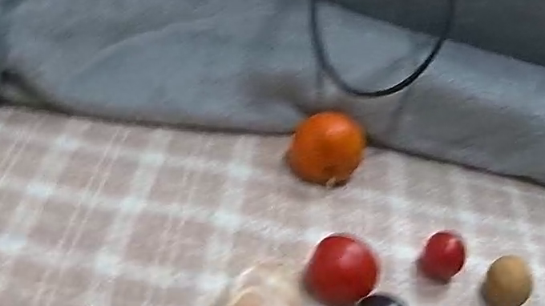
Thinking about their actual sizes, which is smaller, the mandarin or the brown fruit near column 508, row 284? brown fruit
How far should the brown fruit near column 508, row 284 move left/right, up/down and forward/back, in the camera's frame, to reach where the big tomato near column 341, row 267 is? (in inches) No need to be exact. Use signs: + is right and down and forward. (-4, -1, -1)
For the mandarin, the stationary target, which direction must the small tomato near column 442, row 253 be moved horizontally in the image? left
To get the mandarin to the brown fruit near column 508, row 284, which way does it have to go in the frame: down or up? down
